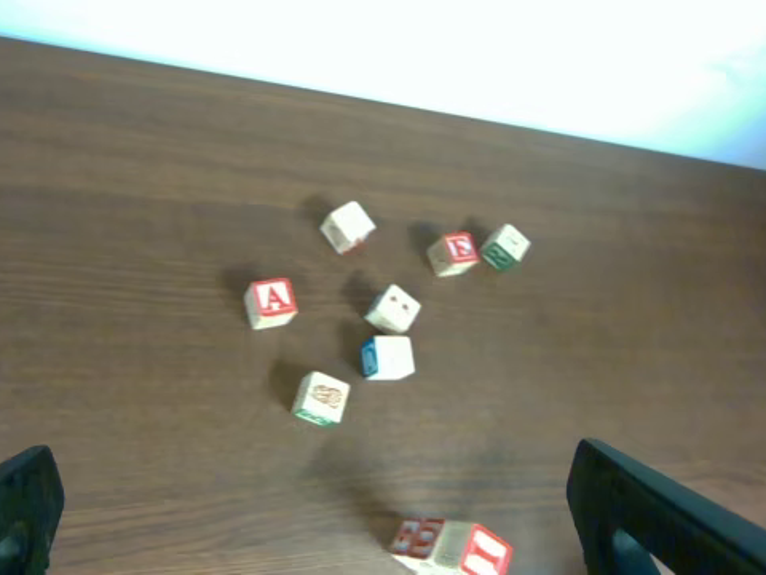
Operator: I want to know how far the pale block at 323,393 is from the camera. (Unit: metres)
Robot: Approximately 0.389 m.
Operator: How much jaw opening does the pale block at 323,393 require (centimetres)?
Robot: 3.7 cm, roughly.
